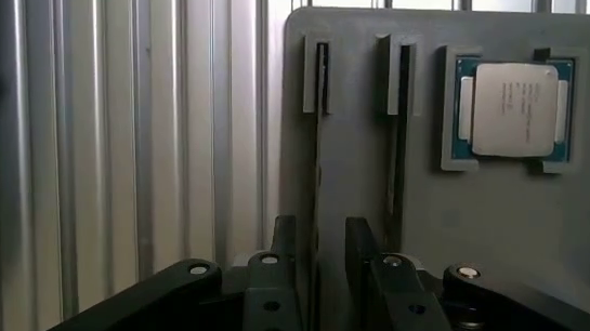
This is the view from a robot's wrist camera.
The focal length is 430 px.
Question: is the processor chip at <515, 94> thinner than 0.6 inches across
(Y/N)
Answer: N

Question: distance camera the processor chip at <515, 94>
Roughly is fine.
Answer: 19 centimeters

